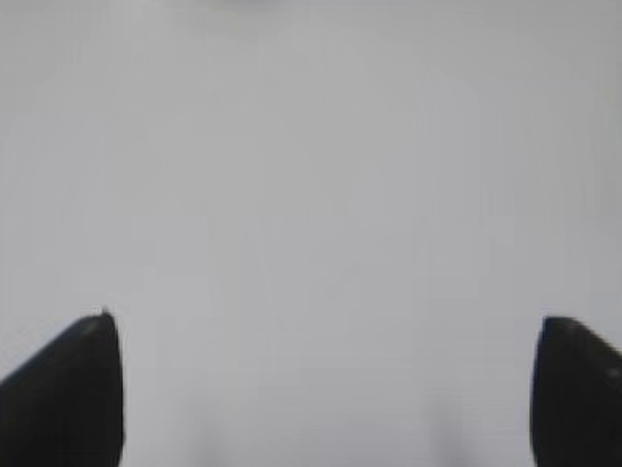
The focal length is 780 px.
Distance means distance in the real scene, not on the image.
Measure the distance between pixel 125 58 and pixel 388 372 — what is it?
0.15m

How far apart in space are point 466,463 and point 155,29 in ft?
0.64

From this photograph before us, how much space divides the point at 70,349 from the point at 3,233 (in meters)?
0.18

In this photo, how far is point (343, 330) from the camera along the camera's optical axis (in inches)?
10.38

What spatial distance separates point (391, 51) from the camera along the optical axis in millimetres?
309

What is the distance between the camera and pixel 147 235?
27.1 cm

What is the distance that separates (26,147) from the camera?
0.28m

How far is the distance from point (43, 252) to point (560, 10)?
0.23 meters

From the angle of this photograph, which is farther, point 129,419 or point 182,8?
point 182,8

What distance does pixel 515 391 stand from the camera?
0.853ft

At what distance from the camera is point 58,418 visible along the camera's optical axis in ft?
0.32

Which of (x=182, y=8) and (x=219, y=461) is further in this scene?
(x=182, y=8)

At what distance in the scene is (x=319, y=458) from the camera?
0.25 metres

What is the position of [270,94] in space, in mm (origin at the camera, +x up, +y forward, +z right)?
(53, 297, -16)

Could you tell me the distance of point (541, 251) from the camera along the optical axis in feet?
0.92

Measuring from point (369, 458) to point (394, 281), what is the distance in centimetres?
5.8

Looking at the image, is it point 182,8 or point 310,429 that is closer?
point 310,429

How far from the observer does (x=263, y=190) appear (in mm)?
281

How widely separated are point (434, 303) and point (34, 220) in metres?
0.14

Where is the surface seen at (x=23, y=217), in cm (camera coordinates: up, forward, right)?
(0.6, 27.0, -9.9)

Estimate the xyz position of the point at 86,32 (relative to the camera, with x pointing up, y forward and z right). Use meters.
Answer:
(0.079, 0.302, -0.088)
